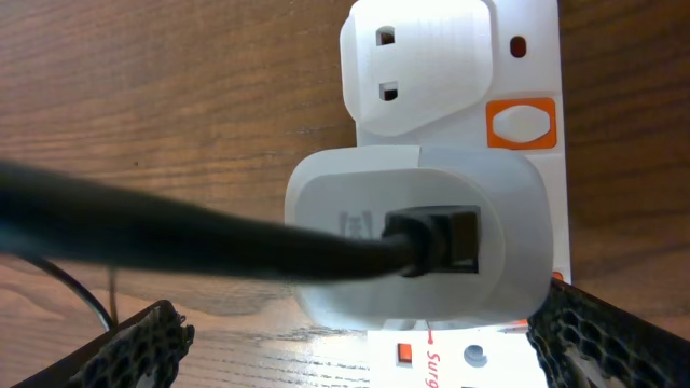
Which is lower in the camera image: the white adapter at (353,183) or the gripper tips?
the gripper tips
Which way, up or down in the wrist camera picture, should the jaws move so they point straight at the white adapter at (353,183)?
up
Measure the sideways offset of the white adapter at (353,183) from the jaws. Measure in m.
right by 0.003 m
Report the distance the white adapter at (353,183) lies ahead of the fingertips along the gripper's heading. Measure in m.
around 0.009 m
